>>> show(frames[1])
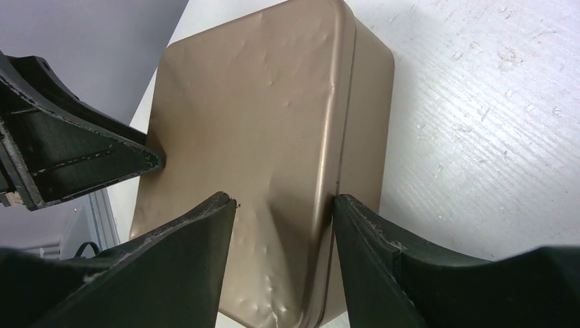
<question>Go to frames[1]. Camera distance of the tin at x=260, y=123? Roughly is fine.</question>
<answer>Approximately 7 in</answer>
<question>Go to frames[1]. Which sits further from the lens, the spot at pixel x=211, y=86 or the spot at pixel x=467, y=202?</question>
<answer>The spot at pixel x=211, y=86</answer>
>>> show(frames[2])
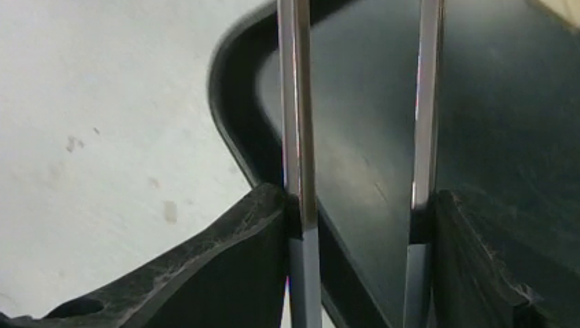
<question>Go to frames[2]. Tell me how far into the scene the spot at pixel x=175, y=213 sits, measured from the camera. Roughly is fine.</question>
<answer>Approximately 12 in</answer>
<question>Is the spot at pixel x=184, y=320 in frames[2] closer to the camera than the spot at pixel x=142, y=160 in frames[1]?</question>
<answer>Yes</answer>
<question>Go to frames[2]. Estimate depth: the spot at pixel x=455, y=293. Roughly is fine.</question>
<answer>Approximately 4 in</answer>
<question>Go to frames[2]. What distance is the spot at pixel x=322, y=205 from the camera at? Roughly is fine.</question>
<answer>Approximately 12 in</answer>
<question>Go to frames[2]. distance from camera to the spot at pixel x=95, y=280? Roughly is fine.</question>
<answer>Approximately 13 in</answer>
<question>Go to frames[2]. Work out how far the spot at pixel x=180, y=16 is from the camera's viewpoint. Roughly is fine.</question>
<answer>Approximately 12 in</answer>
